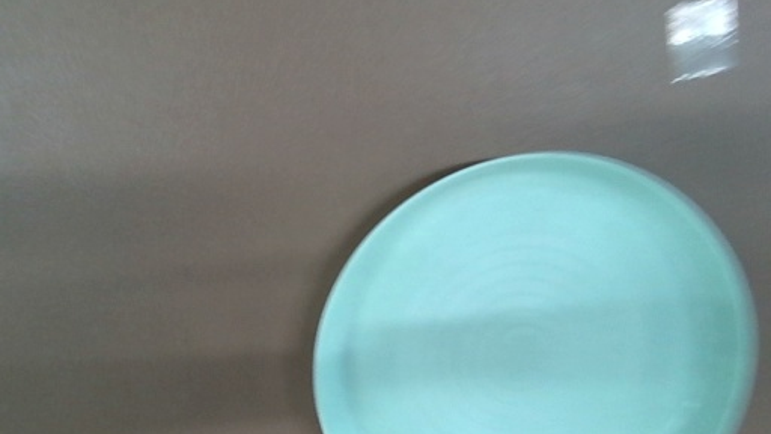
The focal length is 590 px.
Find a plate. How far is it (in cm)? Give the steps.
Location: (545, 309)
Edge pixels: (314, 382), (754, 323)
Apparent size = √((754 - 314)² + (382 - 323)²) = 444 px
Real size ≈ 19.8 cm
Distance from the camera = focal length × real size / apparent size = 590 × 19.8 / 444 = 26.3 cm
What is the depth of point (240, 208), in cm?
24.6
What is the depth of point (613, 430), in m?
0.27
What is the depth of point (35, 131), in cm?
23.8
